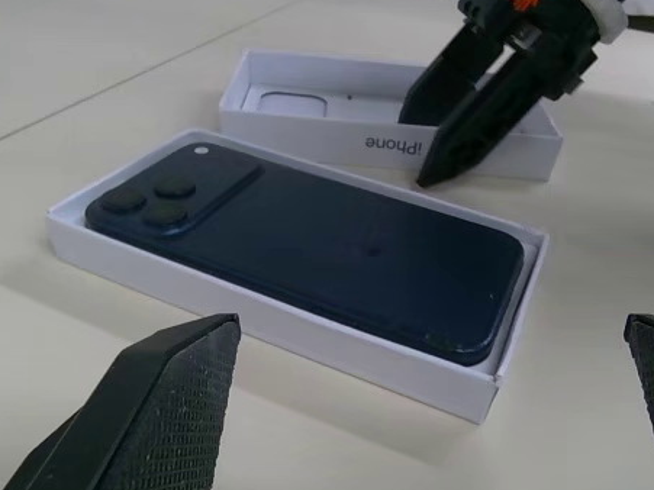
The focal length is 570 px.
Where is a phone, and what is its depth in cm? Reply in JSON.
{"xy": [202, 208], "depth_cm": 20.9}
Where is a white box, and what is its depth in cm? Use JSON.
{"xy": [463, 392], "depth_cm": 17.1}
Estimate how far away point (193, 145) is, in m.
0.248
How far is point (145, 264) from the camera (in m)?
0.193
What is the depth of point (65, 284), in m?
0.208
